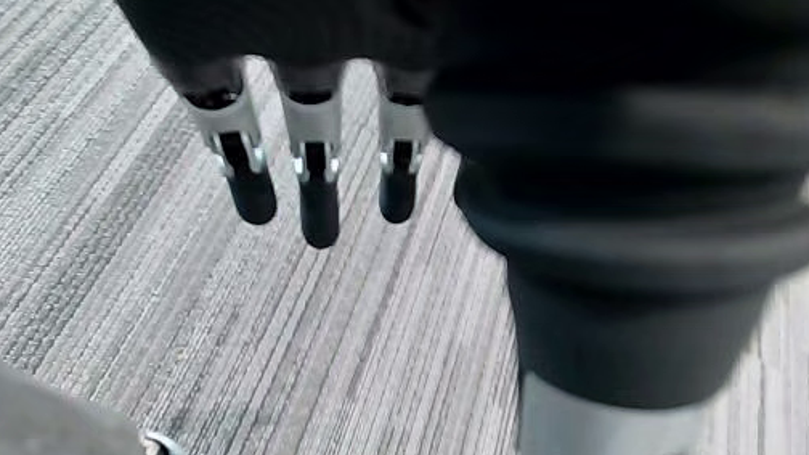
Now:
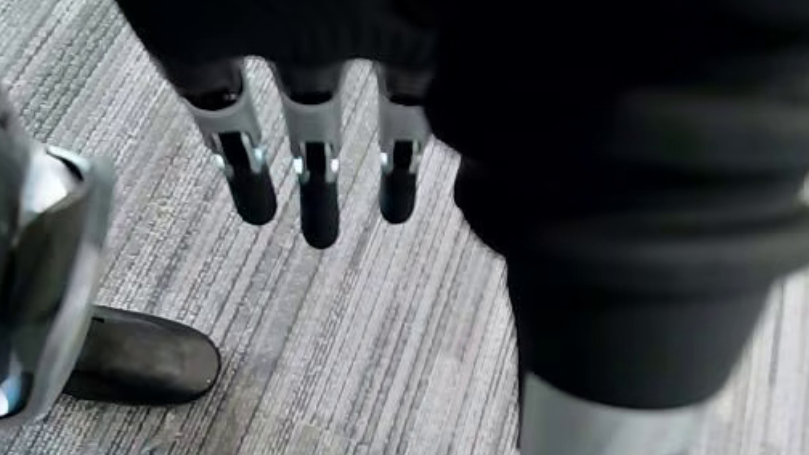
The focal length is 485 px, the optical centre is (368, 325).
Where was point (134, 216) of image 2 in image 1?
[153, 365]
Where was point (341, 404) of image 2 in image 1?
out of view
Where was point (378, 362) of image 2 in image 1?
out of view
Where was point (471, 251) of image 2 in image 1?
[459, 372]
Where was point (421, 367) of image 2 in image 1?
out of view
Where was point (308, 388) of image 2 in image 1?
out of view
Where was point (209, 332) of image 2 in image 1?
out of view
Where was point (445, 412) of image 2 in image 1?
out of view
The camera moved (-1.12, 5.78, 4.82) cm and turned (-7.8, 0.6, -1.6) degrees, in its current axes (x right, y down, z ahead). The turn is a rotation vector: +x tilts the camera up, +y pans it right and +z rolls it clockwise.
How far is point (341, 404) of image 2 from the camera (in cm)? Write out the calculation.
Match in image 1: out of view, so can't triangulate
Depth ≈ 42.0 cm
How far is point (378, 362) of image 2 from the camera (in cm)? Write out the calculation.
Match in image 1: out of view, so can't triangulate
Depth ≈ 43.9 cm
